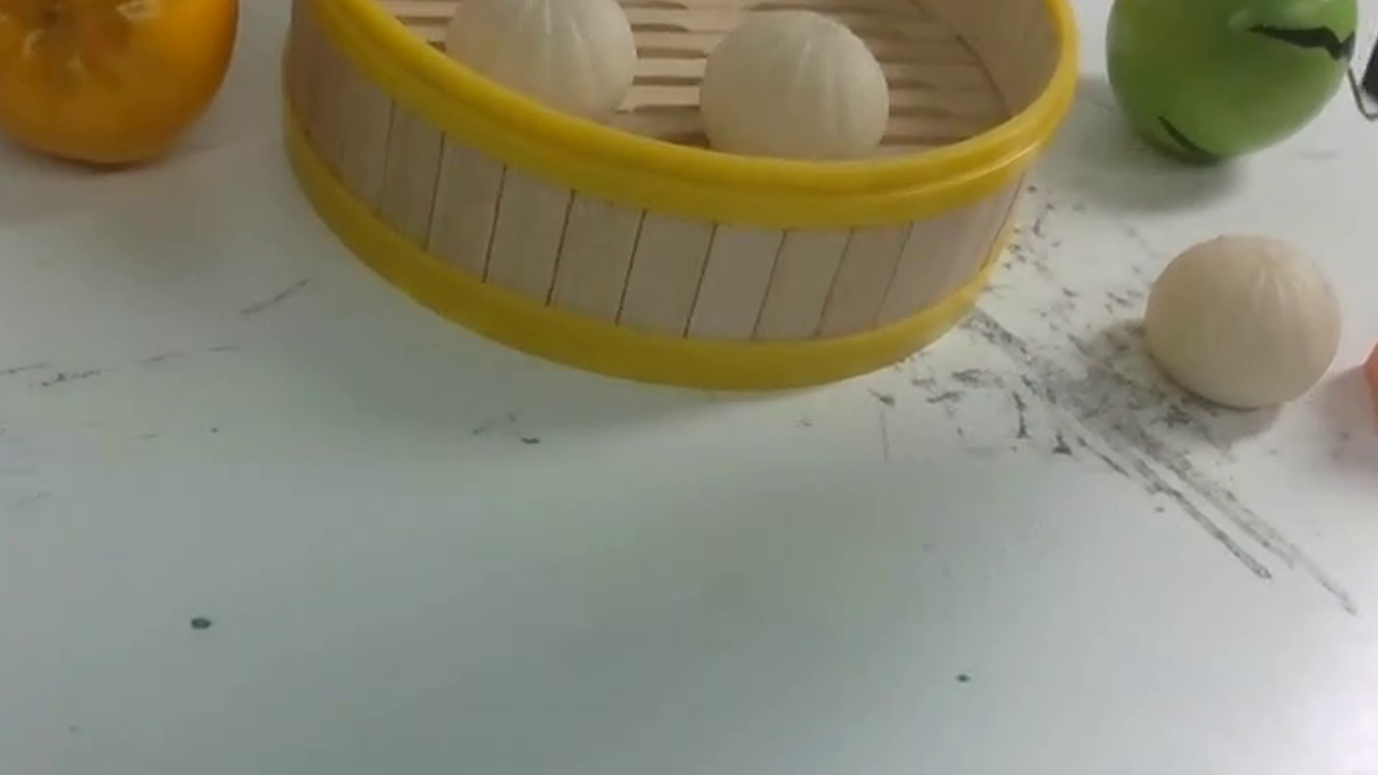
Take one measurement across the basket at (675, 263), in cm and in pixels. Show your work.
Physical span ~ 20.5 cm
Edges: (287, 143), (1044, 143)
Apparent span = 1044 - 287 = 757 px
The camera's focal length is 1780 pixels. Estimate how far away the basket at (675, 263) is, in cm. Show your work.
Distance = focal length * physical span / apparent span = 1780 * 20.5 / 757 = 48.2 cm
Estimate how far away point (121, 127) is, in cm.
47.1
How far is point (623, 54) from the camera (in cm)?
48.5
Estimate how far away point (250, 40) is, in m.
0.552
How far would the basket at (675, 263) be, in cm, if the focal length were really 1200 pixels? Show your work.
Distance = focal length * physical span / apparent span = 1200 * 20.5 / 757 = 32.5 cm
